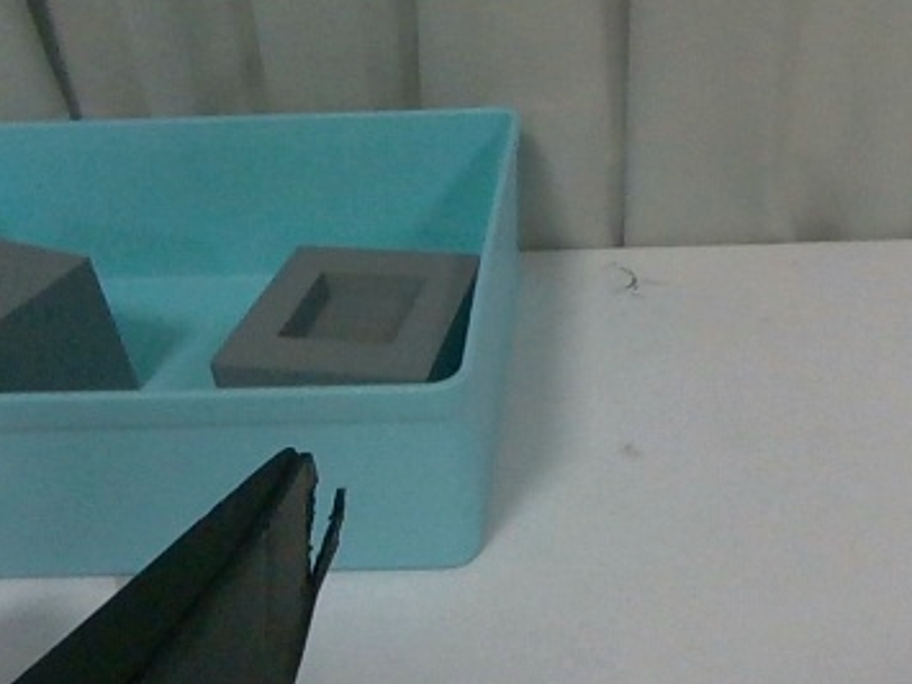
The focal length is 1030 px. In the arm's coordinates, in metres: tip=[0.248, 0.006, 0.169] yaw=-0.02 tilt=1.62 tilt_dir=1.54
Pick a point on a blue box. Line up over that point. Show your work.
Blue box: pixel (24, 484)
Spot straight below the gripper: below the image
Gap right in the image ≈ -0.233 m
Gap up in the image ≈ 0.217 m
Image right, in the arm's axes = (cos(yaw), sin(yaw)) = (cos(-0.02), sin(-0.02)) = (1.000, -0.020)
Image up, in the arm's axes = (-sin(yaw), cos(yaw)) = (0.020, 1.000)
Move = gap right · image right + gap up · image up = -0.233 · (1.000, -0.020) + 0.217 · (0.020, 1.000) = (-0.229, 0.222) m
Target = tip + move = (0.248, 0.006) + (-0.229, 0.222) = (0.019, 0.228) m
Length of the move = √((-0.229)² + 0.222²) = 0.319 m
Lined up already (within 0.02 m)? 0.319 ≥ 0.02, so no
